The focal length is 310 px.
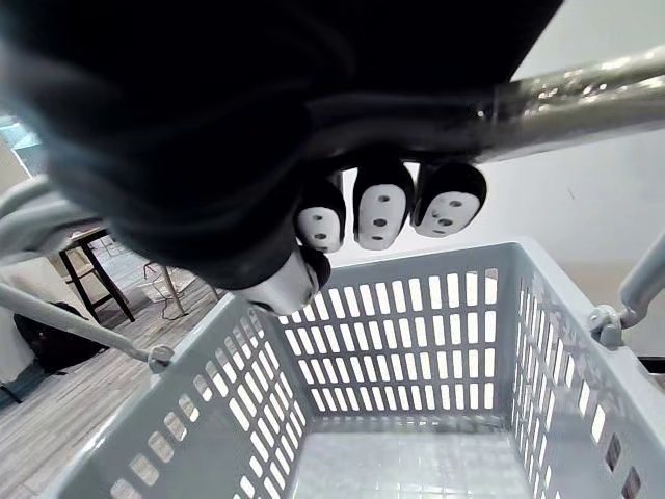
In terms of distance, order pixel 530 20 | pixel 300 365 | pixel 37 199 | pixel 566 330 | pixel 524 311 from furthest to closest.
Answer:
pixel 300 365
pixel 524 311
pixel 566 330
pixel 37 199
pixel 530 20

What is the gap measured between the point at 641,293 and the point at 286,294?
145 mm

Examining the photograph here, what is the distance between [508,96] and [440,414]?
340 millimetres

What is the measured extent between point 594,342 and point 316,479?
28.3 cm

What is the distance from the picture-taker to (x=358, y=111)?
6.5 centimetres

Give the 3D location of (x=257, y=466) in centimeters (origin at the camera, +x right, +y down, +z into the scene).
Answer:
(-5.8, 17.7, 27.2)

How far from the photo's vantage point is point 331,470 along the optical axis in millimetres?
315

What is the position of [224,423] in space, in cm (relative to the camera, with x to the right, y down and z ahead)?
(-7.7, 12.6, 24.3)

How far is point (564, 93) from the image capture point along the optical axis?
0.064 m

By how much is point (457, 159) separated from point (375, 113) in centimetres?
2.4

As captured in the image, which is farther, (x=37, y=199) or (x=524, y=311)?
(x=524, y=311)

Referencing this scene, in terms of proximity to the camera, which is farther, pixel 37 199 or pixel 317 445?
pixel 317 445

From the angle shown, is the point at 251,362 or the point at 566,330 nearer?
the point at 566,330

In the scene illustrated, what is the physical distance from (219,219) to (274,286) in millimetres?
31

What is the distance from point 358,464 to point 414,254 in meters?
0.218

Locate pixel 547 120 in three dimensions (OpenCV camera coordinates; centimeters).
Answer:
(4.6, -3.0, 6.5)

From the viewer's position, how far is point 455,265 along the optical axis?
0.860 ft

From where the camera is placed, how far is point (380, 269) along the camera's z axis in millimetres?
280

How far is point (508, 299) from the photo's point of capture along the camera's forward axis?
25.7cm

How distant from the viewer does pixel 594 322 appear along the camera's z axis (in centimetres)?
13.6

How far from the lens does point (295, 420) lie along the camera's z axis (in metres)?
0.335

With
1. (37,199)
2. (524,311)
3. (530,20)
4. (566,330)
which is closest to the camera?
(530,20)

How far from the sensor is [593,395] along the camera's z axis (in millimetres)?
133
